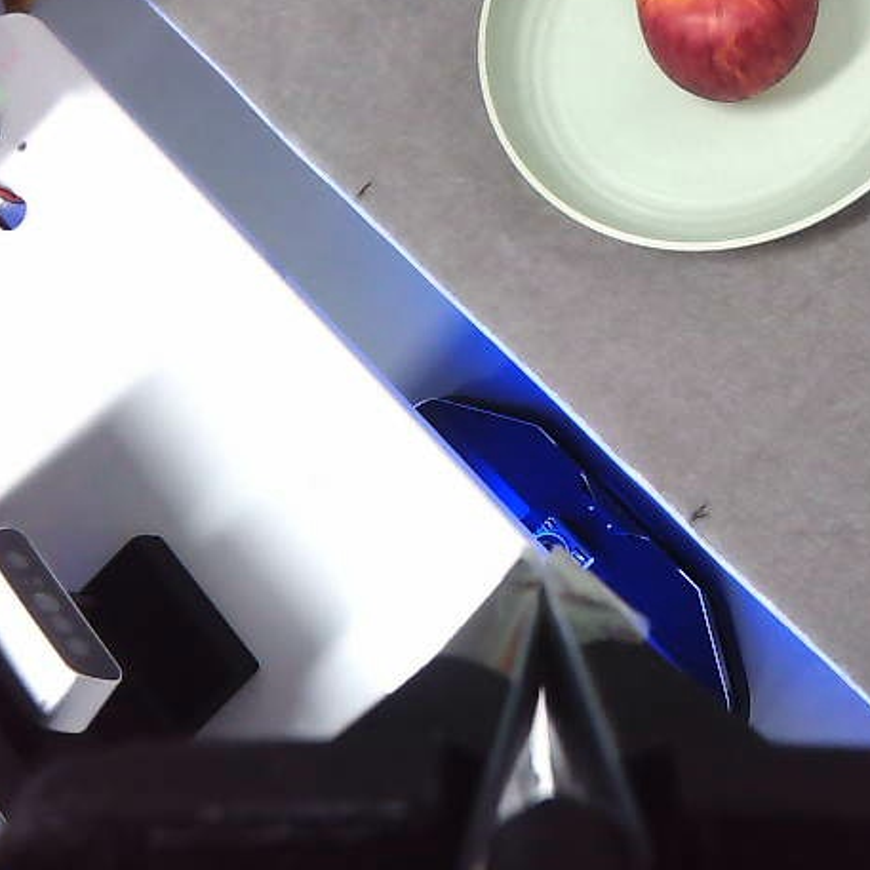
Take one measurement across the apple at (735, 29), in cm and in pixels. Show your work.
Real size ≈ 6.5 cm
Opposite edges: (642, 29), (813, 29)
Apparent size = 813 − 642 = 171 px
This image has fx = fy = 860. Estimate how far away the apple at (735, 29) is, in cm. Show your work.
Depth = focal length × real size ÷ apparent size = 860 × 6.5 ÷ 171 = 32.7 cm
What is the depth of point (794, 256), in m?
0.36
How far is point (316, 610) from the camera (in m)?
0.39
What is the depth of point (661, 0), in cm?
32.2
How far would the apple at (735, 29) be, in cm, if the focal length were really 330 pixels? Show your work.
Depth = focal length × real size ÷ apparent size = 330 × 6.5 ÷ 171 = 12.5 cm
